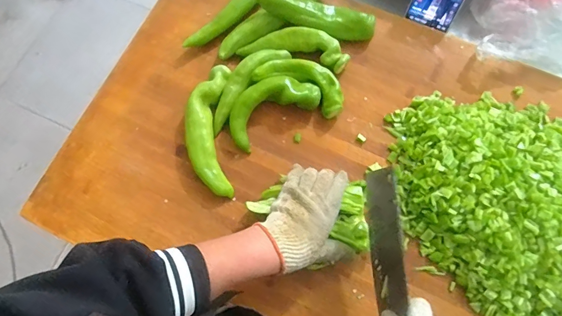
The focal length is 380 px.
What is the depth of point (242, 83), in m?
0.567
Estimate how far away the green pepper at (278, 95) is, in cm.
57.1
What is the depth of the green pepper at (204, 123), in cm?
56.7
